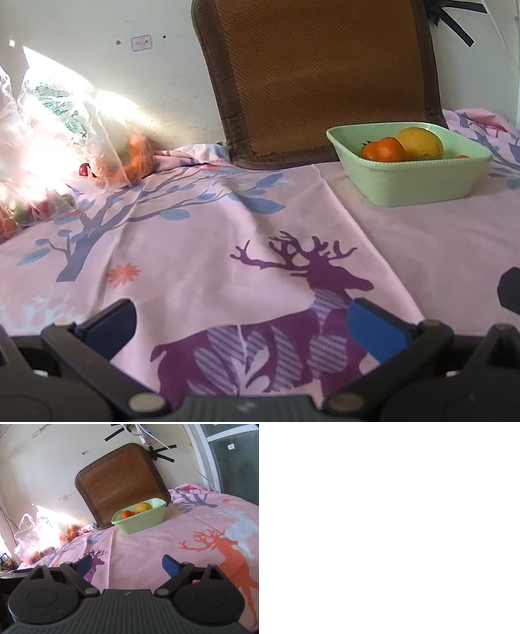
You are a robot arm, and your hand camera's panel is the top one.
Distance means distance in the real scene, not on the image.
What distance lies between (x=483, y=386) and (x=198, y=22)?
0.54 meters

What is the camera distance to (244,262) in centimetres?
27.7

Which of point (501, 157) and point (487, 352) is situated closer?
point (487, 352)

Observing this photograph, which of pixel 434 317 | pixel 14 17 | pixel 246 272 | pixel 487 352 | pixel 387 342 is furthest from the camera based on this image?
pixel 14 17

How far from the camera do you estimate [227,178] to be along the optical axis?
1.452 ft

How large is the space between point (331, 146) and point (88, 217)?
0.36 meters

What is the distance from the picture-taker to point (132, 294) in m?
0.25

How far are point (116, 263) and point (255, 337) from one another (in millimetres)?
160

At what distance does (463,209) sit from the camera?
312 millimetres

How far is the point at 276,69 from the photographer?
0.50 metres

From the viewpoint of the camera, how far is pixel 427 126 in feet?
1.44

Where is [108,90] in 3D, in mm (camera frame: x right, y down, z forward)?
(-253, -205, 504)

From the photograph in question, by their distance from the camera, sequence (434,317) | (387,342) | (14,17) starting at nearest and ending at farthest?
(387,342) → (434,317) → (14,17)

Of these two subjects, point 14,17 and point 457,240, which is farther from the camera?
point 14,17

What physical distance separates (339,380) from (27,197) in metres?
0.45

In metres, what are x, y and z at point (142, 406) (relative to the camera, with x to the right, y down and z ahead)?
(-0.022, 0.038, 0.054)

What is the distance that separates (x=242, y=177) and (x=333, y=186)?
129 mm

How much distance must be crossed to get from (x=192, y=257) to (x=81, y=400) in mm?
243

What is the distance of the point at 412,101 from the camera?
20.81 inches

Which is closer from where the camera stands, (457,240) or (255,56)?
(457,240)

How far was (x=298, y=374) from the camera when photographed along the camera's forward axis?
0.591 feet

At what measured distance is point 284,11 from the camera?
1.497 ft

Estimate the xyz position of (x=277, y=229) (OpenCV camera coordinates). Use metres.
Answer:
(0.017, 0.017, 0.321)
